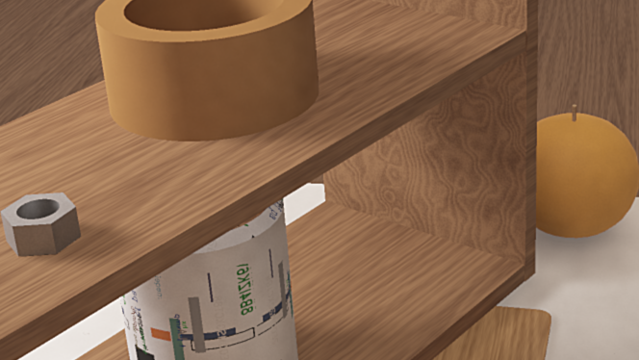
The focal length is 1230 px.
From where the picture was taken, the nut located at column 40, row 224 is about 46.7cm away.
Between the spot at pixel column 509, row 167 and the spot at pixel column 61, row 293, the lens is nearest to the spot at pixel column 61, row 293.
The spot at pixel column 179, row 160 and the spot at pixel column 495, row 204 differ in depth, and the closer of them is the spot at pixel column 179, row 160.
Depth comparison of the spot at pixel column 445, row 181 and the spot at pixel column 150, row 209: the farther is the spot at pixel column 445, row 181.
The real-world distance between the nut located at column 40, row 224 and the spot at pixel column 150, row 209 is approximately 5.1cm.
